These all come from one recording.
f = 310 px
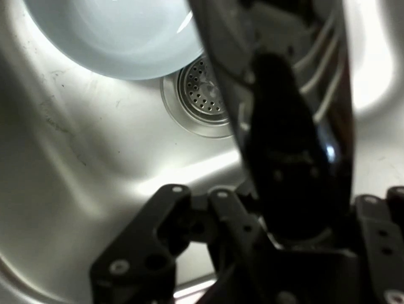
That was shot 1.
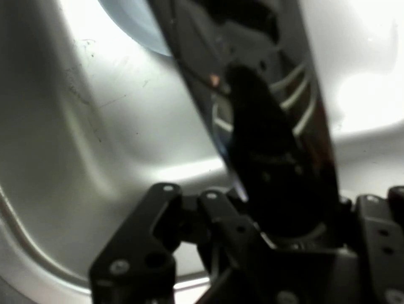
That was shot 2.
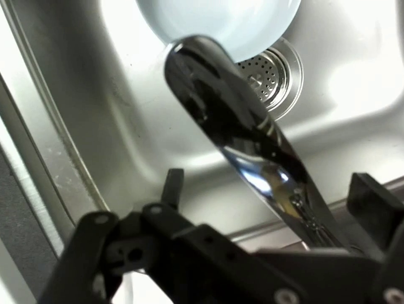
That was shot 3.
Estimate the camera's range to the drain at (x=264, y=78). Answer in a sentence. It's 41.9 centimeters away.
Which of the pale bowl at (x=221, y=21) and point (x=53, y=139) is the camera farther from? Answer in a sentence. The pale bowl at (x=221, y=21) is more distant.
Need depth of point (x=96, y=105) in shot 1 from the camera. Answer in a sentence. Its depth is about 35.6 centimeters.
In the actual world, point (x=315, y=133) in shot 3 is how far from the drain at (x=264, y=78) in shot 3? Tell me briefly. Roughly 10.9 centimeters in a straight line.
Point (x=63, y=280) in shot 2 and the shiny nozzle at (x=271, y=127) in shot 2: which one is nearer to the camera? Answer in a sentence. The shiny nozzle at (x=271, y=127) in shot 2 is nearer the lens.
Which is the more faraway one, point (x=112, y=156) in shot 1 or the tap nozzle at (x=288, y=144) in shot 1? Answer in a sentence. Point (x=112, y=156) in shot 1 is the more distant one.
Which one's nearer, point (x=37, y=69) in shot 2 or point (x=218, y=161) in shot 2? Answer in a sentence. Point (x=37, y=69) in shot 2 is nearer the lens.
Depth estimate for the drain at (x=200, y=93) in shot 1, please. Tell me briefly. 35.6 centimeters, roughly.
